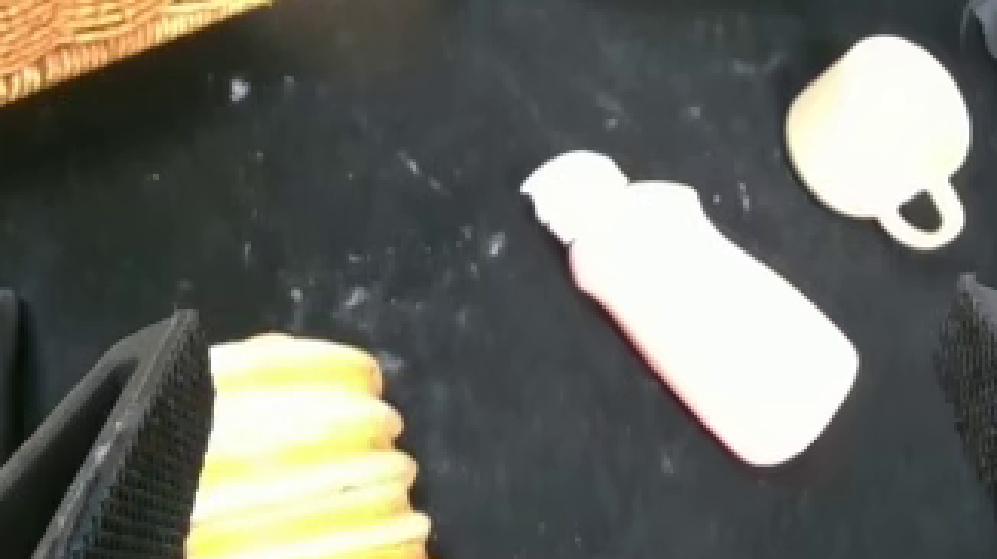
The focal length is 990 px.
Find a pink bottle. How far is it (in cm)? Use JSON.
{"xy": [741, 346], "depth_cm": 30.0}
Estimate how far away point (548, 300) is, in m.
0.31
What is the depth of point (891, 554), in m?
0.33
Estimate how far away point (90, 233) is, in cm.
27.0
